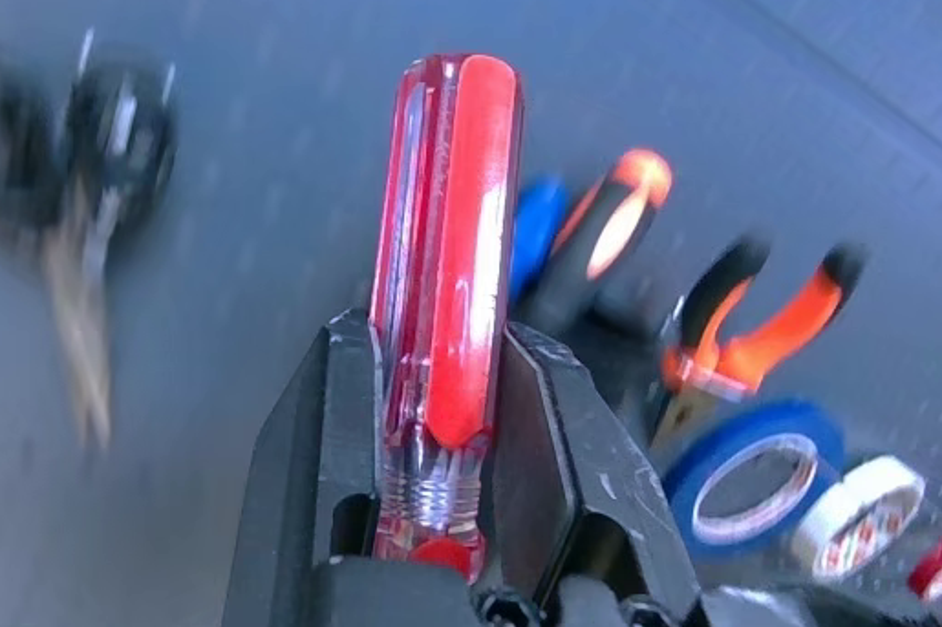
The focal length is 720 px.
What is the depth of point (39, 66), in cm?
21.6
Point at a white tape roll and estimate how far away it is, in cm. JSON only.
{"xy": [862, 512], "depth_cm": 43.0}
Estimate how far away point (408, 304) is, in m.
0.119
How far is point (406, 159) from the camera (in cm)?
12.4
